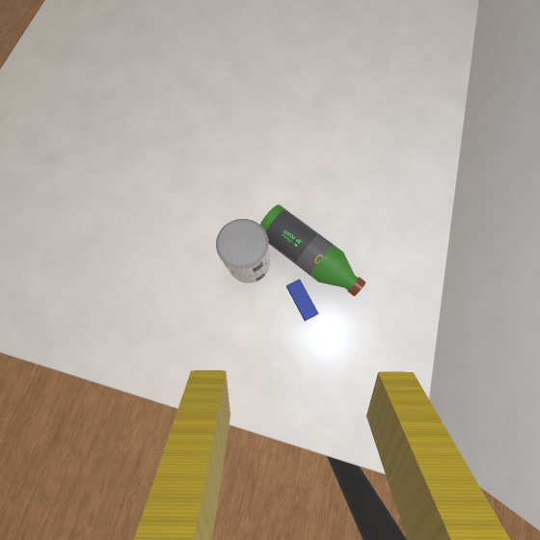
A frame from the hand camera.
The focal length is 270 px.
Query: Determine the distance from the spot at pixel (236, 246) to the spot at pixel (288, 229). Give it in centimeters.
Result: 10 cm
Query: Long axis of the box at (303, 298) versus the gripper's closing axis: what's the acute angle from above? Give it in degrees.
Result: 63 deg
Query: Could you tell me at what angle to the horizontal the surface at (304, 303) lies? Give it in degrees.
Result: 1 deg
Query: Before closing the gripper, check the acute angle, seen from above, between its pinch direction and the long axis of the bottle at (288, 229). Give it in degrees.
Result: 39 deg
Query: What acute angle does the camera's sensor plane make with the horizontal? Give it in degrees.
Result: 14 deg
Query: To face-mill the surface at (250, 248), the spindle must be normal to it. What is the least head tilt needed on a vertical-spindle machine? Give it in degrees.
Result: 0 deg
